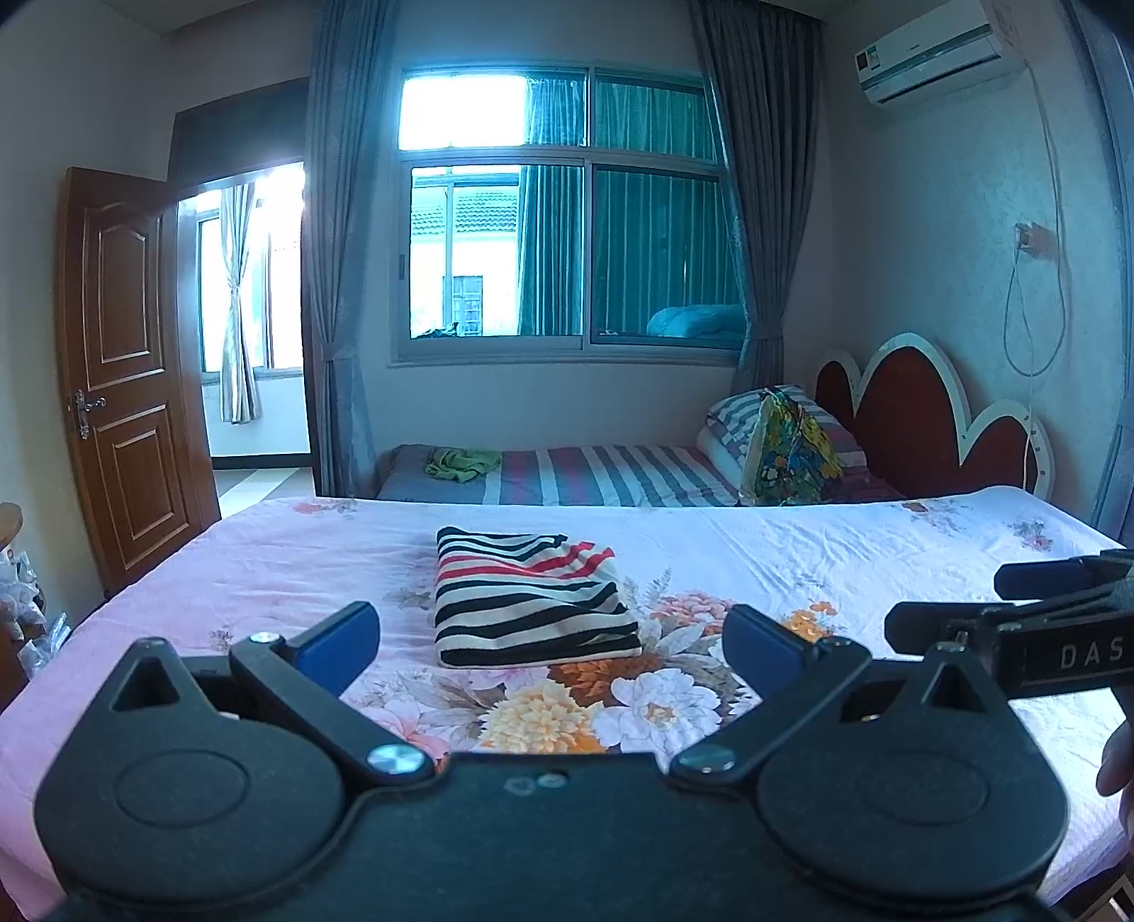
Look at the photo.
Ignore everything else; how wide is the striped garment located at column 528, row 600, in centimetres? roughly 20.8 cm
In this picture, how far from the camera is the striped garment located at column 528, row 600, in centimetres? roughly 55.6 cm
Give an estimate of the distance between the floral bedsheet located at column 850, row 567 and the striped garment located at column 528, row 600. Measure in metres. roughly 0.529 m
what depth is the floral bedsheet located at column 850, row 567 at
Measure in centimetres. roughly 72.6 cm
